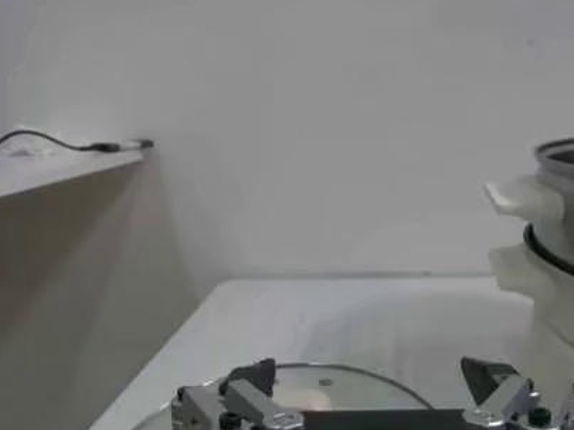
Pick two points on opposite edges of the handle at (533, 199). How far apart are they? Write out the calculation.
Actual size ≈ 4.9 cm
Opposite edges: (489, 199), (561, 199)
Size in pixels = 561 - 489 = 72 px
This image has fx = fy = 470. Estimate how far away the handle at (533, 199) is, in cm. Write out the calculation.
Depth = focal length × actual size / size in pixels = 470 × 4.9 / 72 = 32.0 cm
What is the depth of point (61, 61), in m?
0.670
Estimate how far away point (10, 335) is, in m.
0.829
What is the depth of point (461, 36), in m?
0.605
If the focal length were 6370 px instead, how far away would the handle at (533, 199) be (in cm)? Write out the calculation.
Depth = focal length × actual size / size in pixels = 6370 × 4.9 / 72 = 433.5 cm
